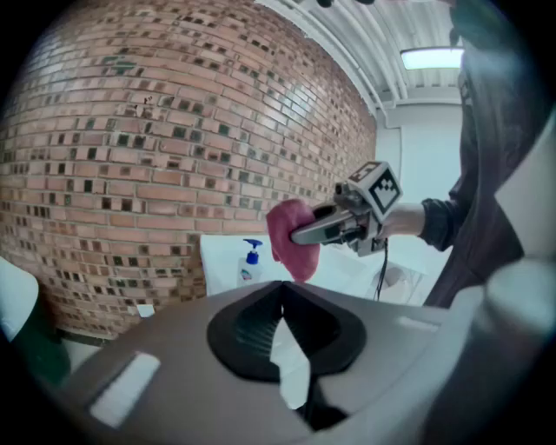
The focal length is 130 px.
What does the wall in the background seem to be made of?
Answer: It seems to be made of bricks.
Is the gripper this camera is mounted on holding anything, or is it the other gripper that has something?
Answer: The other gripper, on the right, is holding a reddish-pink object, while nothing is clearly held by the one at the bottom.
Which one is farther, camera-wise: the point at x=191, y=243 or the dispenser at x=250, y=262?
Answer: point at x=191, y=243
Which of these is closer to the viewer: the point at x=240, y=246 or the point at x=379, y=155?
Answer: point at x=240, y=246
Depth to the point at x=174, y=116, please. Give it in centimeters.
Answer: 34.7
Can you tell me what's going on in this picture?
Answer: A fisheye view from low over a grey surface shows a person on the right using a hand-held gripper with a black-and-white marker, with a pump bottle and a brick wall behind.
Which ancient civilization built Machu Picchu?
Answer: The Inca built Machu Picchu.
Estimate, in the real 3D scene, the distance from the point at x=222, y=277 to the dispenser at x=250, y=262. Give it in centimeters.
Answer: 15.9
